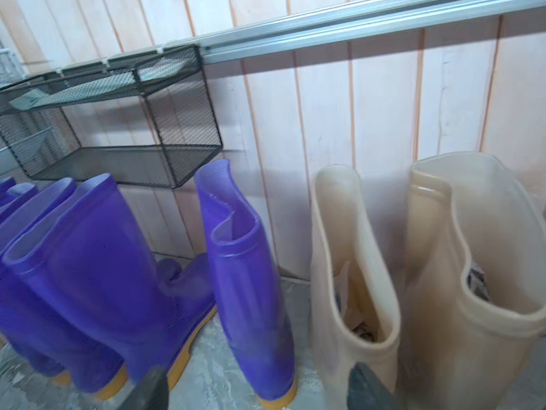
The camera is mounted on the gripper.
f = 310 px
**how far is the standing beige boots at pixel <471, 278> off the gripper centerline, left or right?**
4.6 inches right.

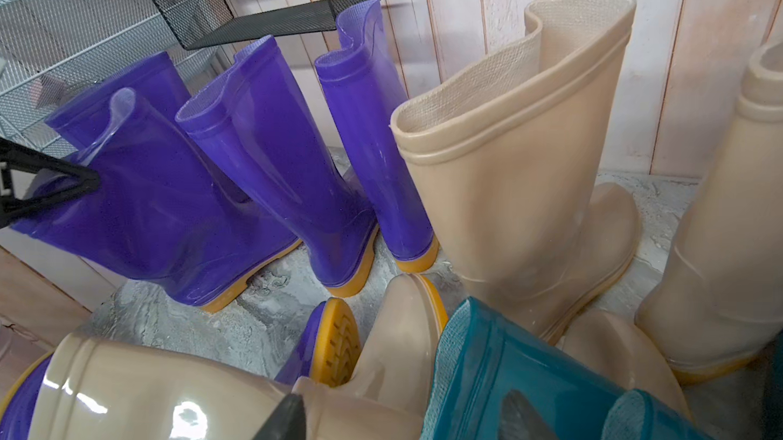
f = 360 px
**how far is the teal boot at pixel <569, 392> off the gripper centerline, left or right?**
3.1 inches right.

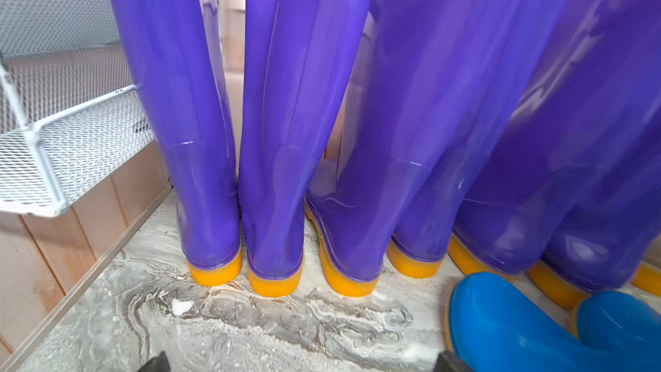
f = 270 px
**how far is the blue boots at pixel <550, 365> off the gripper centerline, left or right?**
7.1 inches right.

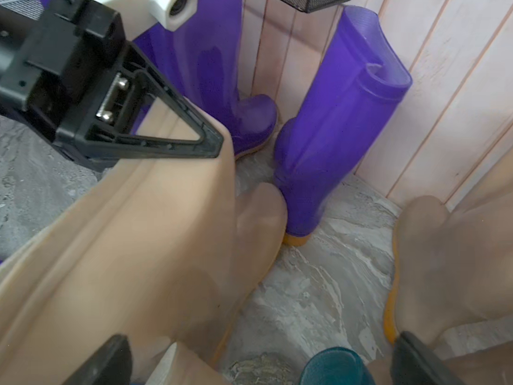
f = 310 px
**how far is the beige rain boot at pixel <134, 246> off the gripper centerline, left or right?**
2.8 inches left.

